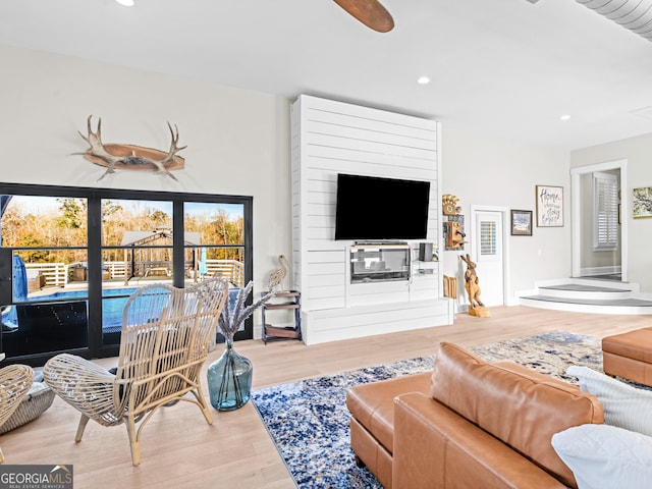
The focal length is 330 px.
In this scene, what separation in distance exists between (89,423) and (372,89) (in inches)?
179

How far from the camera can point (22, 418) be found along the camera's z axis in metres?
2.37

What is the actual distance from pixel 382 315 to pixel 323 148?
2.48 metres

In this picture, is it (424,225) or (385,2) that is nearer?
(385,2)

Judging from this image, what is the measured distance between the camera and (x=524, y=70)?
3.90 meters

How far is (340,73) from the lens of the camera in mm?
3959

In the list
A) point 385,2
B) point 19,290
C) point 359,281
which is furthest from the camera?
point 359,281

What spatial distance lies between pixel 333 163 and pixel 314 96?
948 mm

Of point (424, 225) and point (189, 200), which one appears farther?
point (424, 225)

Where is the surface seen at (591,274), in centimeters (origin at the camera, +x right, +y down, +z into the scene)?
(621, 70, 777)

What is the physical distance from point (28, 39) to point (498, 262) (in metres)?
7.55

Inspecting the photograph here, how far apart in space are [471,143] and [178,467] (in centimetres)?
648

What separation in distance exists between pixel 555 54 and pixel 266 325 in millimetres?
4581

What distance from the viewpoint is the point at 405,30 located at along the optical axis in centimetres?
311

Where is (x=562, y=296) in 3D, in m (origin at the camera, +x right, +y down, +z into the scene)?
(4.73, 1.05, 6.62)

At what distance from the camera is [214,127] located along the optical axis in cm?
427

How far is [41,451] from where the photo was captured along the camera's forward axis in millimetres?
2092

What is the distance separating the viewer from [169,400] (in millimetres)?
2207

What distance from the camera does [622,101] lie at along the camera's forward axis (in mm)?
4816

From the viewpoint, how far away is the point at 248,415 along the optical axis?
2.52 meters

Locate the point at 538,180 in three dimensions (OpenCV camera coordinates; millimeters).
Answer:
(4510, -1352, 7051)

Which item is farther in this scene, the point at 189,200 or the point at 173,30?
the point at 189,200

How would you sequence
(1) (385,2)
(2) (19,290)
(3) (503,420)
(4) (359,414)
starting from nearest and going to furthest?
(3) (503,420)
(4) (359,414)
(1) (385,2)
(2) (19,290)
